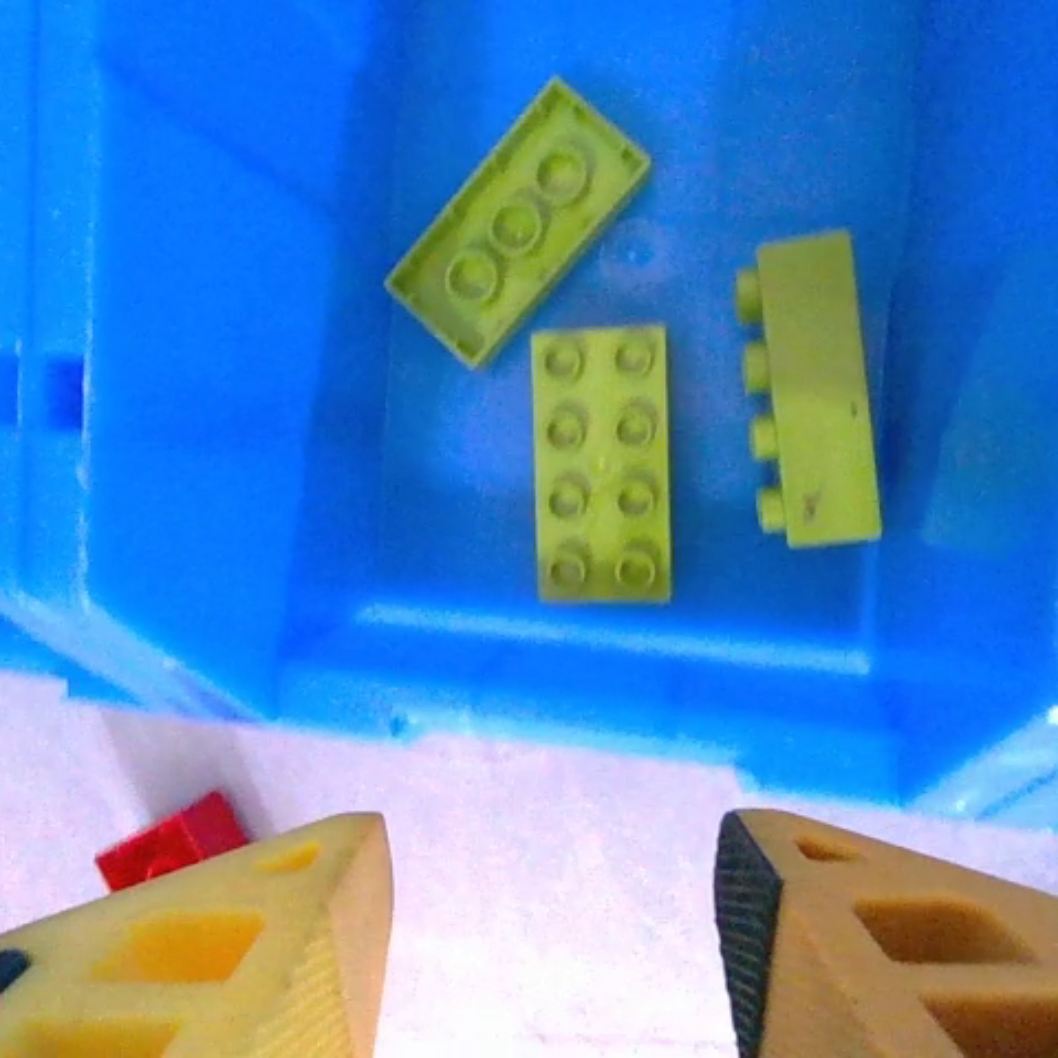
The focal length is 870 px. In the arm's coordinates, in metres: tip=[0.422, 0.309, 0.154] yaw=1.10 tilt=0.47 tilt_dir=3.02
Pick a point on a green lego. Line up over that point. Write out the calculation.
Green lego: at (563, 170)
Going straight down, the gripper lands at: (623, 698)
Gap right in the picture: about -0.017 m
Gap up in the picture: about 0.122 m
Picture right, in the arm's axes = (cos(yaw), sin(yaw)) = (cos(1.10), sin(1.10)) = (0.454, 0.891)
Picture up, in the arm's axes = (-sin(yaw), cos(yaw)) = (-0.891, 0.454)
Move = gap right * picture right + gap up * picture up = -0.017 * (0.454, 0.891) + 0.122 * (-0.891, 0.454) = (-0.116, 0.040) m
New position = tip + move = (0.422, 0.309) + (-0.116, 0.040) = (0.306, 0.349) m
Distance to move = sqrt((-0.116)^2 + 0.040^2) = 0.123 m
Already lined up (within 0.02 m)? 0.123 >= 0.02, so no
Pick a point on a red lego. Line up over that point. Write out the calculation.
Red lego: at (201, 832)
Going straight down, the gripper lands at: (623, 698)
Gap right in the picture: about -0.118 m
Gap up in the picture: about -0.048 m
Picture right, in the arm's axes = (cos(yaw), sin(yaw)) = (cos(1.10), sin(1.10)) = (0.454, 0.891)
Picture up, in the arm's axes = (-sin(yaw), cos(yaw)) = (-0.891, 0.454)
Move = gap right * picture right + gap up * picture up = -0.118 * (0.454, 0.891) + (-0.048) * (-0.891, 0.454) = (-0.011, -0.127) m
New position = tip + move = (0.422, 0.309) + (-0.011, -0.127) = (0.411, 0.182) m
Distance to move = sqrt((-0.011)^2 + (-0.127)^2) = 0.127 m
Already lined up (within 0.02 m)? 0.127 >= 0.02, so no
